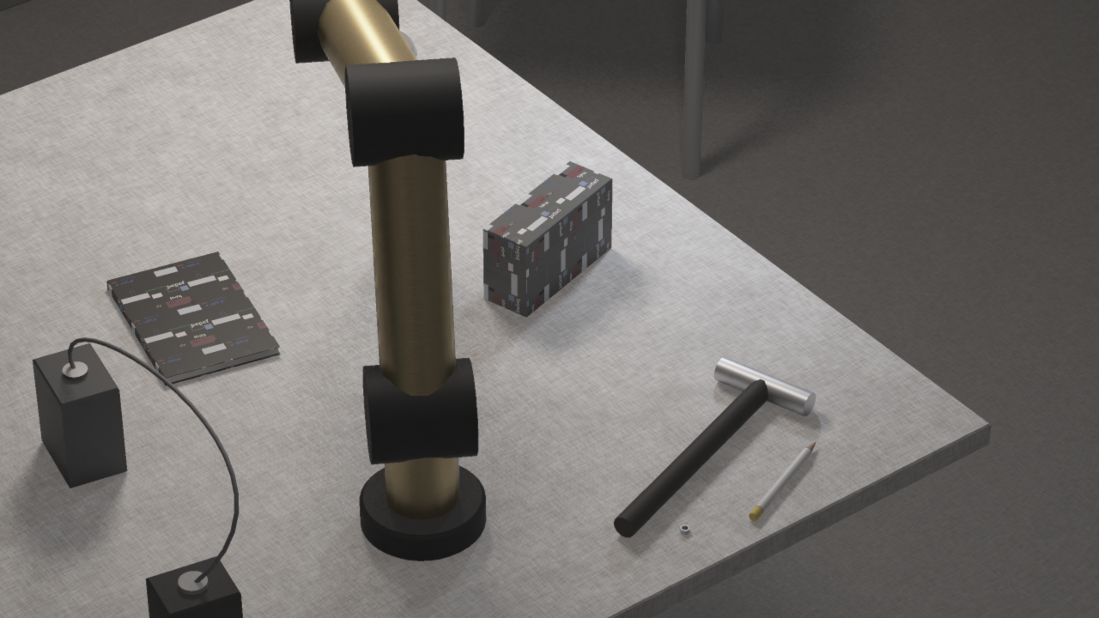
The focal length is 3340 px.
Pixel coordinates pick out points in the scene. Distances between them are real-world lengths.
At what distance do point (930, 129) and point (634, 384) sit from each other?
1640 millimetres

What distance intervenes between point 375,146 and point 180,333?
553 mm

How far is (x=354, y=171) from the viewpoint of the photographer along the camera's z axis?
3.883 metres

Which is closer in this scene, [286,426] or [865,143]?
[286,426]

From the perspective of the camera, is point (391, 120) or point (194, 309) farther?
point (194, 309)

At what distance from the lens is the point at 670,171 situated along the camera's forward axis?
4.998 metres

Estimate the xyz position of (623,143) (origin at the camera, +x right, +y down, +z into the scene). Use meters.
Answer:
(0.113, -0.250, 5.056)

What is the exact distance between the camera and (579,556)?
3.342m

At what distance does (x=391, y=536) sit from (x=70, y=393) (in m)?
0.360

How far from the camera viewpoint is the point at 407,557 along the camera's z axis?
131.10 inches

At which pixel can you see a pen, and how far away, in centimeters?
(781, 482), 341.9 centimeters

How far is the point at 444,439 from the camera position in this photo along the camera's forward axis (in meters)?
3.260

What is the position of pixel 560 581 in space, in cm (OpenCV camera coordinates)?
(1.1, 27.1, 331.2)

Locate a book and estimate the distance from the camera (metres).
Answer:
[192,318], 3.639 metres

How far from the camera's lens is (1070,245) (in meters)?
4.847

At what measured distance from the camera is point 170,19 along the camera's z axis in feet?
17.508

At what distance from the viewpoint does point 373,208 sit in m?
3.204

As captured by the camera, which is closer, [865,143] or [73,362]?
[73,362]

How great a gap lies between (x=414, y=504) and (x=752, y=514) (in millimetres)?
345
